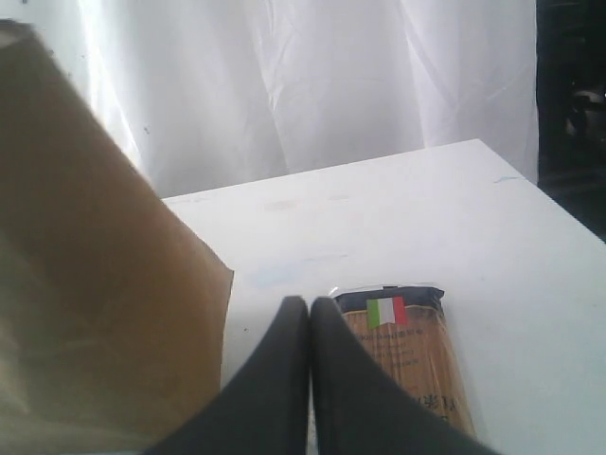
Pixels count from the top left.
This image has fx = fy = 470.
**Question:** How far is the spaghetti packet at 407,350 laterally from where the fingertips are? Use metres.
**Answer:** right by 0.072 meters

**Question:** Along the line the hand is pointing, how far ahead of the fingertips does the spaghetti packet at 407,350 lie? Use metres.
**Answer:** 0.162 meters

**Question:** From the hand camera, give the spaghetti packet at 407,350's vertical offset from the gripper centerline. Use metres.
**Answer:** down by 0.128 meters

